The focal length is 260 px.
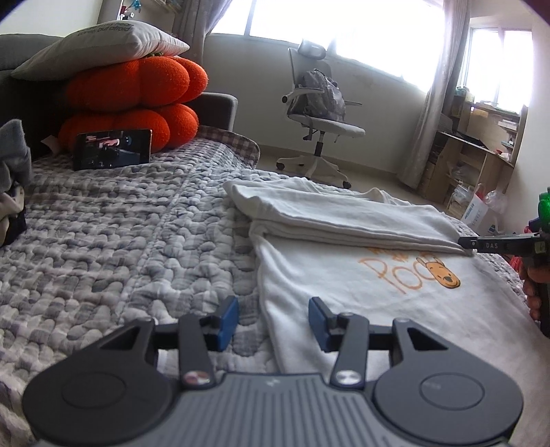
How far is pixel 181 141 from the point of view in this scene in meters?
0.54

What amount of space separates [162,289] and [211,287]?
0.04 m

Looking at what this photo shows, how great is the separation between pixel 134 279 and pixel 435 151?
2.70m

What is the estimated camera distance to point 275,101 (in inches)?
79.61

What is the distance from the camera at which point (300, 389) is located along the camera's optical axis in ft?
0.18

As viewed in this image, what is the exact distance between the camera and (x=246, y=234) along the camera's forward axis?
0.790 feet

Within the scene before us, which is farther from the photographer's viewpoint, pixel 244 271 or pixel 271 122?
pixel 271 122

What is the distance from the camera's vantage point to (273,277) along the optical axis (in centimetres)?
17.4

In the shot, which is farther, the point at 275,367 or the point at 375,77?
the point at 375,77

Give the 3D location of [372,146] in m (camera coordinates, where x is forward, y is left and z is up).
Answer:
(2.291, -0.995, 0.948)

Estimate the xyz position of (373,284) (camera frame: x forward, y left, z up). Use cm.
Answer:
(21.1, -8.9, -3.7)

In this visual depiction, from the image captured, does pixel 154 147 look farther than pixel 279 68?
No

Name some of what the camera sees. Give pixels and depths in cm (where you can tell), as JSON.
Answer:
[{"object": "pillow", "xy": [100, 45]}, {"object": "propped phone", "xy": [112, 149], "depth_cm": 39.4}, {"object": "grey quilt", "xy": [120, 240], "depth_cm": 22.8}, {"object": "white shirt", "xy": [343, 220]}, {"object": "white T-shirt", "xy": [361, 285], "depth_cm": 20.5}]

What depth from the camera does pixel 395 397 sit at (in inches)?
1.93

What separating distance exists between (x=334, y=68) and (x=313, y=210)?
228.5cm

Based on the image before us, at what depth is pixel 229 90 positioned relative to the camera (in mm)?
1930

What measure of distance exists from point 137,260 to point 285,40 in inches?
93.43

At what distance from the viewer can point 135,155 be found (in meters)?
0.42
